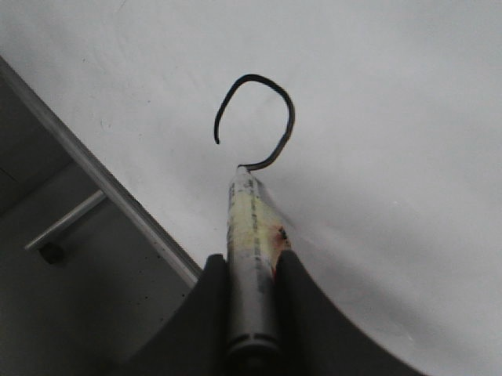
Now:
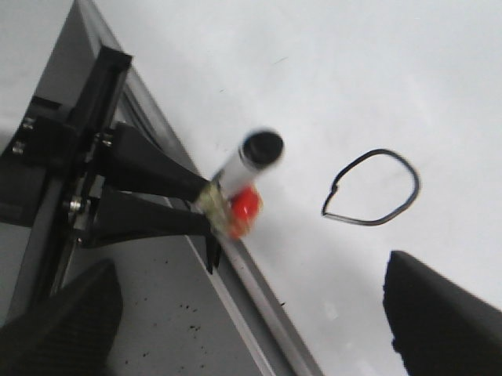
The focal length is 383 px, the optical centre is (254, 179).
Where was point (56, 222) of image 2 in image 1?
moved
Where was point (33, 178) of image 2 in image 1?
moved
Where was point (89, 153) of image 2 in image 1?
moved
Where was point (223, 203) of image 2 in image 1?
moved
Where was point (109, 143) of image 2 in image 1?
moved
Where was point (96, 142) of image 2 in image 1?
moved
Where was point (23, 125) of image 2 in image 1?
moved
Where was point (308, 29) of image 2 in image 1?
out of view
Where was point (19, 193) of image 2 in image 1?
moved
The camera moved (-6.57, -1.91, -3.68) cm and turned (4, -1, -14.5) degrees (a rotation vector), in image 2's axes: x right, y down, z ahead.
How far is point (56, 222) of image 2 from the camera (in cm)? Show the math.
In image 1: it moved, so can't triangulate
Depth by eye ≈ 16.8 cm
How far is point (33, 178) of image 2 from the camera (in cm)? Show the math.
In image 1: it moved, so can't triangulate
Depth by eye ≈ 16.0 cm
